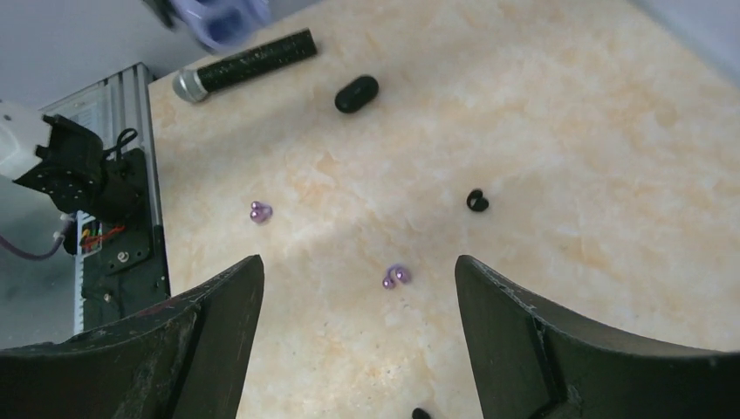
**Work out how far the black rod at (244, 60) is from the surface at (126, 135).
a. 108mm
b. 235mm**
b

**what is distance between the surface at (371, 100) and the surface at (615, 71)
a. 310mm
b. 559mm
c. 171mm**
a

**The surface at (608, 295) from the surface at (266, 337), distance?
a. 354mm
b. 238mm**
a

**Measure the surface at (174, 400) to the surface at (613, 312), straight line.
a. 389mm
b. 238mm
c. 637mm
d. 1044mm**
a

